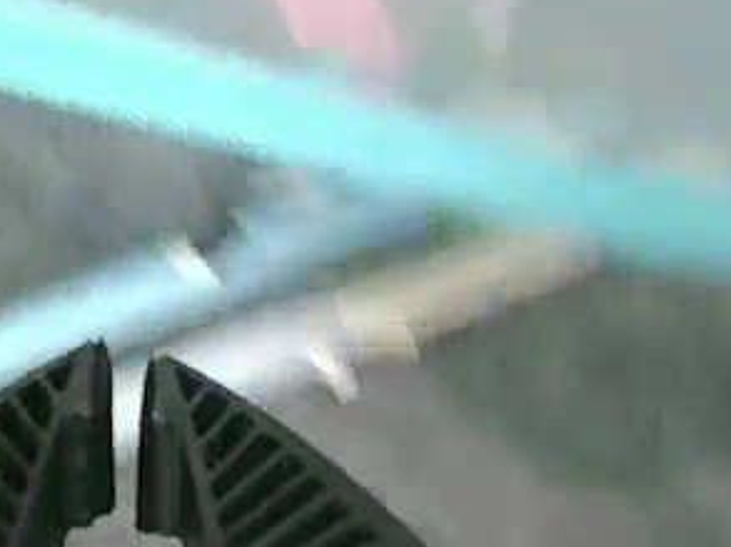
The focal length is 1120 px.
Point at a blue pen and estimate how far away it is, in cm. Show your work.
Location: (133, 300)
Opposite edges: (97, 271), (127, 347)
Apparent size = sqrt((127 - 97)^2 + (347 - 271)^2) = 82 px
Actual size ≈ 1.5 cm
Depth = focal length * actual size / apparent size = 1120 * 1.5 / 82 = 20.5 cm
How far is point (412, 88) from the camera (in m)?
0.198
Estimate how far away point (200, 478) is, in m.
0.111
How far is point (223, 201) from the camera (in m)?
0.199
